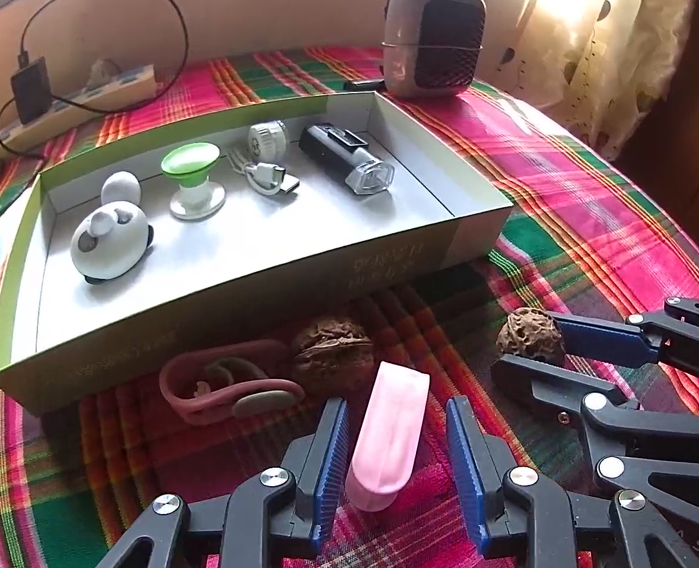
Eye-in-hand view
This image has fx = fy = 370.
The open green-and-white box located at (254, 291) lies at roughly 4.9 in from the camera.
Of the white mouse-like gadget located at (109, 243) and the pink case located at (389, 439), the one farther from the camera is the white mouse-like gadget.
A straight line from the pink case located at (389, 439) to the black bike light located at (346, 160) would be 6.1 in long.
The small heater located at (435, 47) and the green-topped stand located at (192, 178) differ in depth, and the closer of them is the green-topped stand.
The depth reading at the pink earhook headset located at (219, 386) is 4.6 in.
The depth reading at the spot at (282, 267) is 4.8 in.
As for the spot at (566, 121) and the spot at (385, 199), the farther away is the spot at (566, 121).
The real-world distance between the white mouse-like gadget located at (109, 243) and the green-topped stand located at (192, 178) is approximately 2.1 in.
